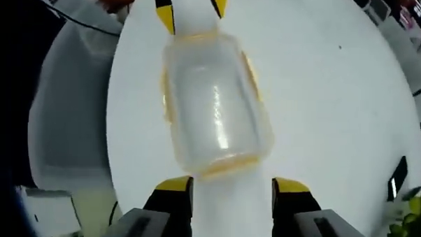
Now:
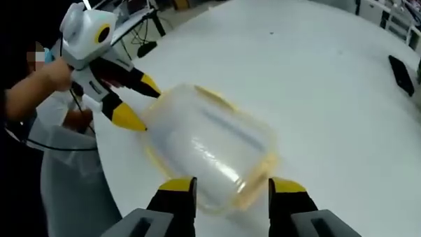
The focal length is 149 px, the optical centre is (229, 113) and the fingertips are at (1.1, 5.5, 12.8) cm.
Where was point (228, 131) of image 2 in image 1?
[246, 112]
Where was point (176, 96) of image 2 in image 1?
[223, 43]
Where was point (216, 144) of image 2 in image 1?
[230, 113]
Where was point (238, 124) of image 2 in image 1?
[255, 113]
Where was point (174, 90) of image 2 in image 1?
[225, 37]
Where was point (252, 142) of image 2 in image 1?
[256, 135]
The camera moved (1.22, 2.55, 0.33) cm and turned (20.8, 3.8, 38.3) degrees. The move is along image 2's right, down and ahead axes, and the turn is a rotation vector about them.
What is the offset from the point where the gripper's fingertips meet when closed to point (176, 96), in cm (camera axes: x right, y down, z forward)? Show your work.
Same point in image 1: (223, 43)
Lens distortion: too large to triangulate
Depth ≈ 29.4 cm
Right of the camera ≈ -11.1 cm
Down from the camera ≈ -3.5 cm
From the fingertips = (right, down, depth) - fingertips = (-11.1, -3.5, 29.4) - (1.1, 5.5, 12.8) = (-12.2, -9.0, 16.6) cm
Is that point where the fingertips would close? no
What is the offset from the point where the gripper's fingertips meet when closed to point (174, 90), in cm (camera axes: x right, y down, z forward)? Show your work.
Same point in image 1: (225, 37)
Lens distortion: too large to triangulate
Depth ≈ 31.2 cm
Right of the camera ≈ -12.3 cm
Down from the camera ≈ -5.1 cm
From the fingertips = (right, down, depth) - fingertips = (-12.3, -5.1, 31.2) - (1.1, 5.5, 12.8) = (-13.4, -10.6, 18.4) cm
Is that point where the fingertips would close? no
